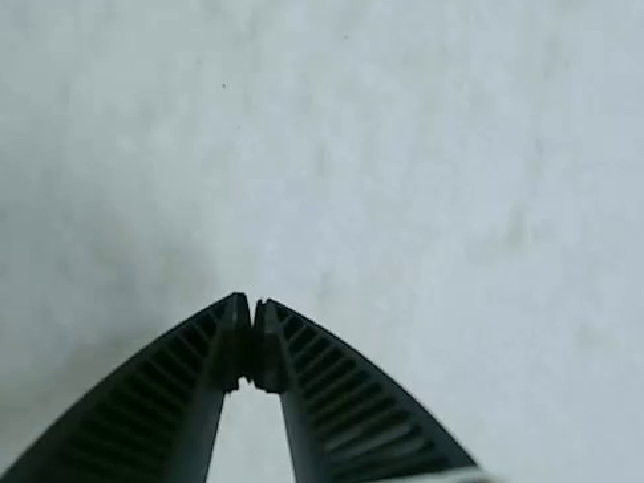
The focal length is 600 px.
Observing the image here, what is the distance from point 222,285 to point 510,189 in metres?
0.10

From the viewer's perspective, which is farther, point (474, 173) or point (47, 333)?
point (474, 173)

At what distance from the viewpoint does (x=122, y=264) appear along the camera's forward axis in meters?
0.15

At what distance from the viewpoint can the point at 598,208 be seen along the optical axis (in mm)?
217

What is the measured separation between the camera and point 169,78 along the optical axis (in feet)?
0.50

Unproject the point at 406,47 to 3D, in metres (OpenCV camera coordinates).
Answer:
(0.025, -0.058, 0.181)

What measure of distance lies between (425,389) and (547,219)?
72 mm

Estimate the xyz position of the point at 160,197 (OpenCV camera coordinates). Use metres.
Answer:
(-0.042, -0.011, 0.152)

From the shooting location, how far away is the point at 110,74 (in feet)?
0.48

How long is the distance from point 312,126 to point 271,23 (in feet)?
0.10

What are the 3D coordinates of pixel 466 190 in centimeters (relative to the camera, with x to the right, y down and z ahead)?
(4.6, -1.6, 19.2)

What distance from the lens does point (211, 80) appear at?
15.7 cm

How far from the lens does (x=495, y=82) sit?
195 mm

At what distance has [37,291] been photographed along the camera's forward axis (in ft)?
0.46

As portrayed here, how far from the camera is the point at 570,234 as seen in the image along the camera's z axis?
212 millimetres

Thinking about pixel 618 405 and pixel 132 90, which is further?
pixel 618 405

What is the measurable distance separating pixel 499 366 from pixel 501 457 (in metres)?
0.03

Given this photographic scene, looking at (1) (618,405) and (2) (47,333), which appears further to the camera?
(1) (618,405)

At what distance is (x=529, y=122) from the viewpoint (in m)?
0.20

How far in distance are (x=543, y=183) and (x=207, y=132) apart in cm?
11.6

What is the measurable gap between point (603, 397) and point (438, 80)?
13.1 centimetres
